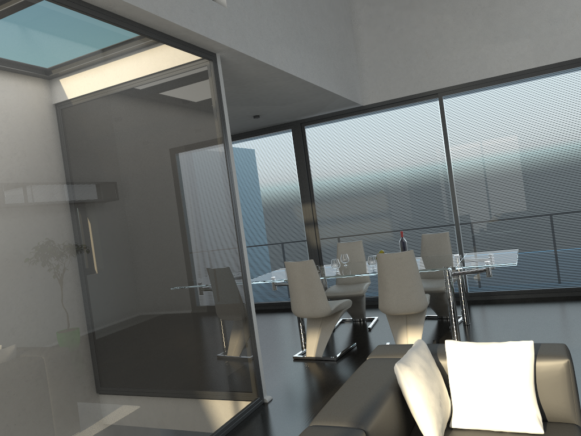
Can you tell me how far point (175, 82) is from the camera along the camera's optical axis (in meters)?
3.35

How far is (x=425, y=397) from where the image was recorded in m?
2.09

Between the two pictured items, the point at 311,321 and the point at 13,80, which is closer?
the point at 13,80

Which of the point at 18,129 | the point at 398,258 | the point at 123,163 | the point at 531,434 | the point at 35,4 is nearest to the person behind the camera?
the point at 531,434

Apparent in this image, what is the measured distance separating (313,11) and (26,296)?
4378 millimetres

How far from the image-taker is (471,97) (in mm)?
6180

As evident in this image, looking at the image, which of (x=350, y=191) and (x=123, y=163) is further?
(x=350, y=191)

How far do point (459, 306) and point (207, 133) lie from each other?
4010 mm

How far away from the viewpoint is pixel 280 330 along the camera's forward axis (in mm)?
6179

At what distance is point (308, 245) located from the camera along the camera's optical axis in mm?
7270

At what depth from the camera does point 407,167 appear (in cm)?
661

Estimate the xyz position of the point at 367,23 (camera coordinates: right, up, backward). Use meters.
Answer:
(1.02, 2.58, -6.67)

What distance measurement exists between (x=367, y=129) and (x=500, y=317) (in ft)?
9.62

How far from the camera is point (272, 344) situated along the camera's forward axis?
18.2ft

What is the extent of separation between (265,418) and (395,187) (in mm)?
3948

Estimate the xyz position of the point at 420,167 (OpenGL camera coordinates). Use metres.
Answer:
(1.68, 0.65, -6.51)

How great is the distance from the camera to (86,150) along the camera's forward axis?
260 centimetres

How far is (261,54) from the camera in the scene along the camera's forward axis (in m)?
4.20

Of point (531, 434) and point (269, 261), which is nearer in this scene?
point (531, 434)

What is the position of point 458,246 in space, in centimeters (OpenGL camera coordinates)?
(213, -36, -638)

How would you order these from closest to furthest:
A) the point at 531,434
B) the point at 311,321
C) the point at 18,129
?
the point at 531,434, the point at 18,129, the point at 311,321

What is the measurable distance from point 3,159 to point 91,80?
720mm

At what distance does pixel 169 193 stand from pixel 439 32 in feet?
15.2
